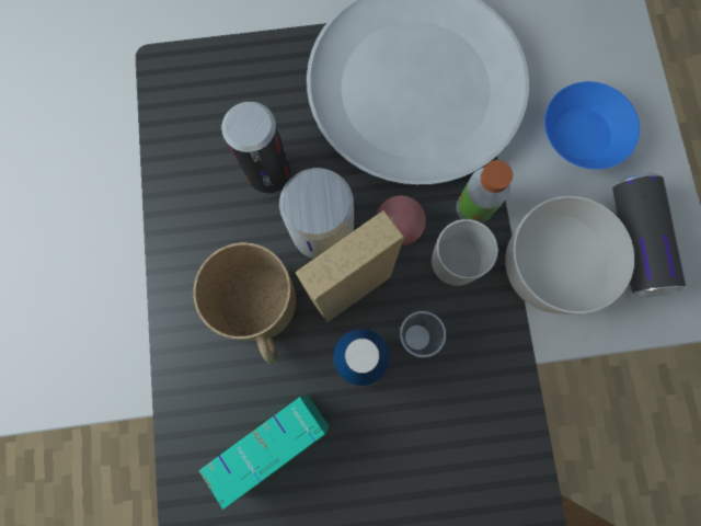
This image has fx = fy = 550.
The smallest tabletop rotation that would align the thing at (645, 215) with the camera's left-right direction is 85°.
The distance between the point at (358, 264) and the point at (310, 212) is 11.9 centimeters.
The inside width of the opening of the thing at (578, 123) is 10.9 centimeters.
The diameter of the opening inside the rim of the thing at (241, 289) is 9.3 centimeters.
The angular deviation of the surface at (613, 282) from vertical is 6°.
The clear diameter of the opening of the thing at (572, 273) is 12.5 centimeters.
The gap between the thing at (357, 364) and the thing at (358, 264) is 2.9 centimeters.
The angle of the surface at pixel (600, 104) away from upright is 42°.
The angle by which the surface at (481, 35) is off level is 25°.
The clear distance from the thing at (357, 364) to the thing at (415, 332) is 1.8 centimeters.
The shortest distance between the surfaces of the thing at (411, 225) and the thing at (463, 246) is 1.9 centimeters.
